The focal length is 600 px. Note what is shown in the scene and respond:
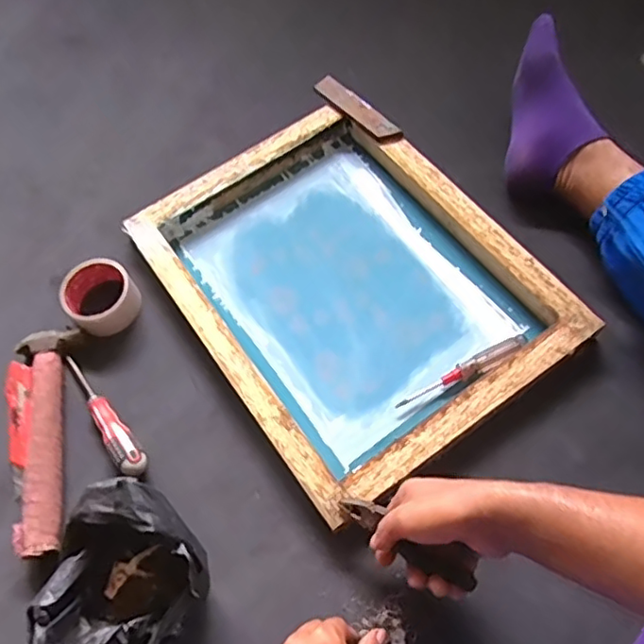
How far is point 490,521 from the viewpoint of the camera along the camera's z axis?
0.472m

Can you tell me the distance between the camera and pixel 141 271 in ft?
2.477

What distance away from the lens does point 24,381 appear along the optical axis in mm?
712

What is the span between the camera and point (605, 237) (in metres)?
0.694

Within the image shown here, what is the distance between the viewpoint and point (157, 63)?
94.0cm

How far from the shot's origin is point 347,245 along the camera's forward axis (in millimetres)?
777

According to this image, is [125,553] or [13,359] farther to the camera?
[13,359]

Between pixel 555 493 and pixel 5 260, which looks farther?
pixel 5 260

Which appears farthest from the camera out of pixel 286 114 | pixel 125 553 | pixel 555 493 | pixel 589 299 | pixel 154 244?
pixel 286 114

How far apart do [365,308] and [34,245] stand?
46.3cm

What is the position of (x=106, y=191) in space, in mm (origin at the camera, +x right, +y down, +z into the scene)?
(-307, -186, 847)

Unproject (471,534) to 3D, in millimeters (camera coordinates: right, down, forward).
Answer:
(121, 173, 486)

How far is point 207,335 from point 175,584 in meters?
0.268

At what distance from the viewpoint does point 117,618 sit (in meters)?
0.579

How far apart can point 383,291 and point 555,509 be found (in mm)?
355

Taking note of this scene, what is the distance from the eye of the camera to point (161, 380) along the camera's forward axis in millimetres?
704

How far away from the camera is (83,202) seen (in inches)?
33.25

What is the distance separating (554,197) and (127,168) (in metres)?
0.588

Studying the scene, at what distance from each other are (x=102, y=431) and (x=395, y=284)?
383 mm

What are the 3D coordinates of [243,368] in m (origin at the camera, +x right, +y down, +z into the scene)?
(-0.090, 0.053, 0.680)

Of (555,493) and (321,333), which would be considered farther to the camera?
(321,333)

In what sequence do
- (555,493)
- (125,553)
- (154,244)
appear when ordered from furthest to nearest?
(154,244), (125,553), (555,493)

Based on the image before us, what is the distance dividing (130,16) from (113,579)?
0.852 meters
